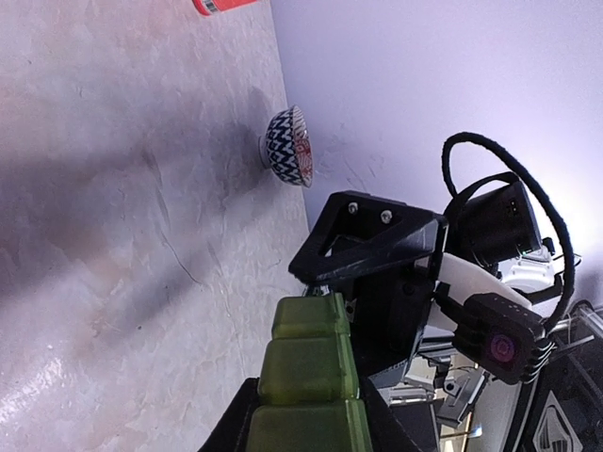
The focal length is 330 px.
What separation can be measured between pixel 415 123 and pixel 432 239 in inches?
23.68

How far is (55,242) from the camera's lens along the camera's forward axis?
0.404 feet

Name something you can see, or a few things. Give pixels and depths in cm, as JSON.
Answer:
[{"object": "patterned bowl", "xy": [290, 146], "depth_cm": 39.7}]

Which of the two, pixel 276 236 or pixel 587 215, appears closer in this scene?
pixel 276 236

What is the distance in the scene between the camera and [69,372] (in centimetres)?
11.6

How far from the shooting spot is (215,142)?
307 mm

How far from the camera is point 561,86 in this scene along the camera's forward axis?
58.8 cm

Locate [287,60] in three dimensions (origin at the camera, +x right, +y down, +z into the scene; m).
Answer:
(-0.035, -0.384, 0.706)

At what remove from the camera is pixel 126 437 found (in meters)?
0.139

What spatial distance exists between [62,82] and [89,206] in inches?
2.65

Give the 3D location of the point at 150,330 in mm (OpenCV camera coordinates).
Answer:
(-93, 64, 182)

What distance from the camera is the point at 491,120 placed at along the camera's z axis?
0.654 metres

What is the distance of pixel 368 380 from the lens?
8.7cm

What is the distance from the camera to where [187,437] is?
0.192m

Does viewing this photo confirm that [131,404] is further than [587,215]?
No

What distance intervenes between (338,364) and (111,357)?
134mm

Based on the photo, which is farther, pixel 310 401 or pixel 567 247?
pixel 567 247

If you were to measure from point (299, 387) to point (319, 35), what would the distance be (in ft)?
2.535
